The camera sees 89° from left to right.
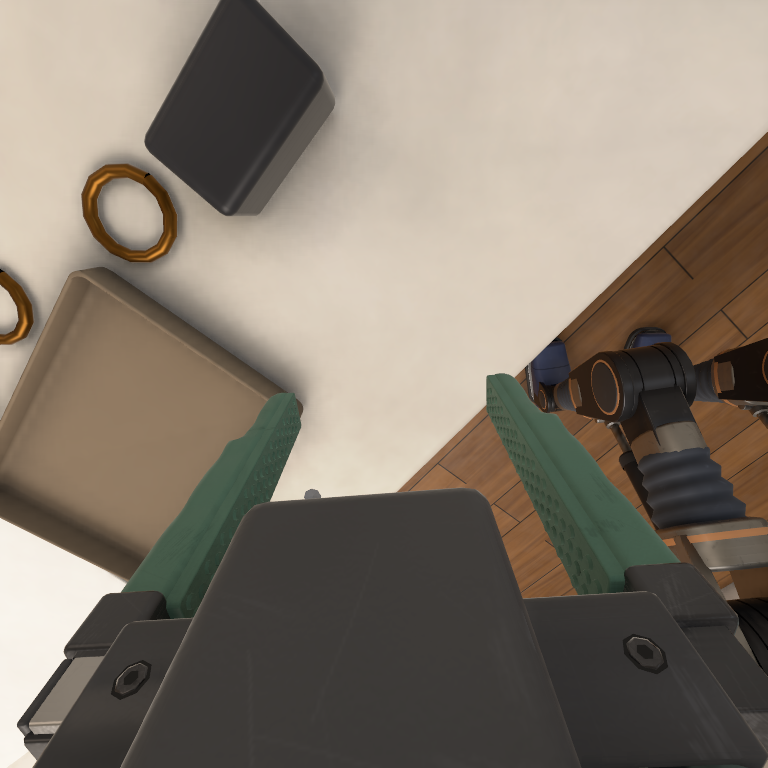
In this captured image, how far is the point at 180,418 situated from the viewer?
290 millimetres

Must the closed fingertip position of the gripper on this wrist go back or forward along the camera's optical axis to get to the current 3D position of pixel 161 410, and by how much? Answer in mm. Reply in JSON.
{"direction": "forward", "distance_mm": 119}

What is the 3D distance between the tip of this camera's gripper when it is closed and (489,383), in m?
0.042

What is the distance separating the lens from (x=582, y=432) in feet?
3.731

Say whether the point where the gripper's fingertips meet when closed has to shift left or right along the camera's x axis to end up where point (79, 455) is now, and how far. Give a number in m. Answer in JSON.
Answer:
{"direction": "left", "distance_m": 0.239}

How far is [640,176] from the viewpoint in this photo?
0.226 m

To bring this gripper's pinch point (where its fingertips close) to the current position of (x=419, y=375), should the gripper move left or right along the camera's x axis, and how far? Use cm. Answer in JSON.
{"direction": "right", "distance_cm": 2.2}

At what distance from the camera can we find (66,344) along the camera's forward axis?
0.268 meters

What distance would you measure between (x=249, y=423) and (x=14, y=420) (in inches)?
6.44

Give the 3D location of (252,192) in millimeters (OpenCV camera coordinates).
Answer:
(-65, -95, 194)

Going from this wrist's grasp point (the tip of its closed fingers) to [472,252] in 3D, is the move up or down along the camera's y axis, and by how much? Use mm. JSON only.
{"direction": "up", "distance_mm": 89}

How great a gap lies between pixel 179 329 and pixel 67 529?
217 millimetres

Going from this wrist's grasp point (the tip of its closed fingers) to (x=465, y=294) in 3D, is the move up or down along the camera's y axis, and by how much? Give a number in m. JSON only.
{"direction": "up", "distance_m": 0.065}

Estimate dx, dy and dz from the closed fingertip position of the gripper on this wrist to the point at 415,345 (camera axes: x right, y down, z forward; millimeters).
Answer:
(18, -34, 100)

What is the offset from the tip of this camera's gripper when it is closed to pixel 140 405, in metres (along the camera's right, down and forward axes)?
(-0.181, 0.008, 0.118)

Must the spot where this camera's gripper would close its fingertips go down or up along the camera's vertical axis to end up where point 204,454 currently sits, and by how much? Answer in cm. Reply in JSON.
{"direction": "down", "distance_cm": 4.7}

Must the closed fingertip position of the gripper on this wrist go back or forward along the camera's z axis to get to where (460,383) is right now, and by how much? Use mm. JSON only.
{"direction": "forward", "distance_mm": 110}

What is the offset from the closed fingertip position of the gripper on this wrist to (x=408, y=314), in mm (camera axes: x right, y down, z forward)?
(13, -53, 91)

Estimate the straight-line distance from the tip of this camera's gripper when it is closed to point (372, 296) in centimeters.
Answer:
10.9

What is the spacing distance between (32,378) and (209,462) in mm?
126
